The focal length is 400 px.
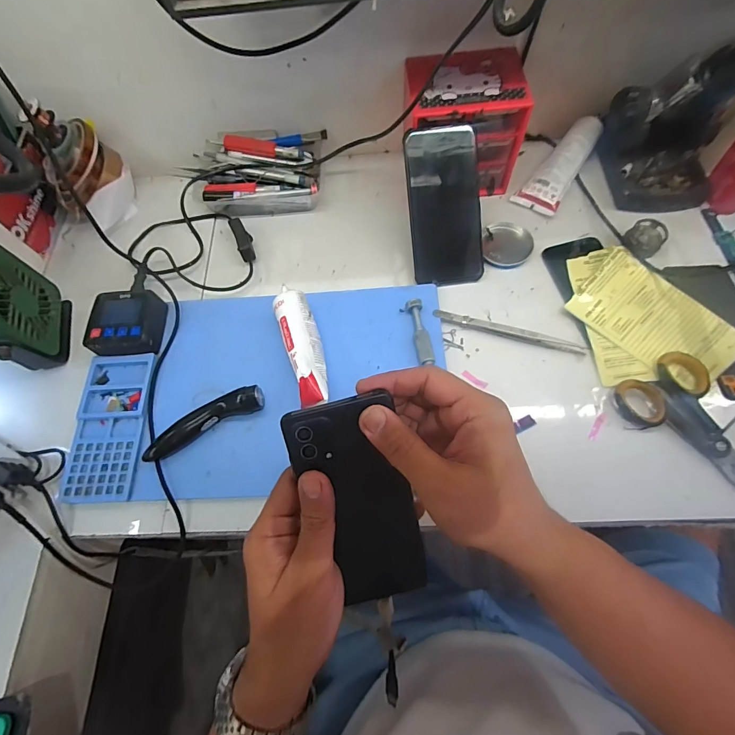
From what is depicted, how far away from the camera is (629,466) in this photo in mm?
379

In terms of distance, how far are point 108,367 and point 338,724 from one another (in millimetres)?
440

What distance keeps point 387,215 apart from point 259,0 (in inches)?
10.27

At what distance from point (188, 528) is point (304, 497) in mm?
181

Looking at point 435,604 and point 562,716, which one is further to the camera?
point 435,604

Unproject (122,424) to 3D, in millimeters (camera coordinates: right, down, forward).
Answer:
(-250, 57, 404)

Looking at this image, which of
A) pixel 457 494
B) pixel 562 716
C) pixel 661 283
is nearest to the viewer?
pixel 457 494

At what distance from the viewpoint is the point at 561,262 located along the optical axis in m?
0.450

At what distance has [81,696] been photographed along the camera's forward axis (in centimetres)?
41.6

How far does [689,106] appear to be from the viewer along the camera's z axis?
43.4 centimetres

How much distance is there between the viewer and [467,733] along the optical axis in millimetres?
296

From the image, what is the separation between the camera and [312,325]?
410mm

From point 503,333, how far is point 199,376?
0.327m

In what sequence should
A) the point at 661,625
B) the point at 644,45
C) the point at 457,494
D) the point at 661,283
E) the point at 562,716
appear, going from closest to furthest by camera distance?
the point at 457,494 → the point at 661,625 → the point at 562,716 → the point at 661,283 → the point at 644,45

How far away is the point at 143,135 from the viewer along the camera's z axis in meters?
0.495

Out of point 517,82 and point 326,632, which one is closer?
point 326,632

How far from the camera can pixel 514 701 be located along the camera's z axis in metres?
0.326

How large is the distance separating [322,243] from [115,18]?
318 millimetres

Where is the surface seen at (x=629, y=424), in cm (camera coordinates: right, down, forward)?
(24.7, 5.3, 38.7)

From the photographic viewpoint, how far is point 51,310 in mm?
441

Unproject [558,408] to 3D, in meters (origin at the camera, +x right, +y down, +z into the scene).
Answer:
(0.186, 0.038, 0.398)

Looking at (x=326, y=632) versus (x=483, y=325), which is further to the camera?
(x=483, y=325)

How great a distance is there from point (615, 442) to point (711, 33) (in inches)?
17.69
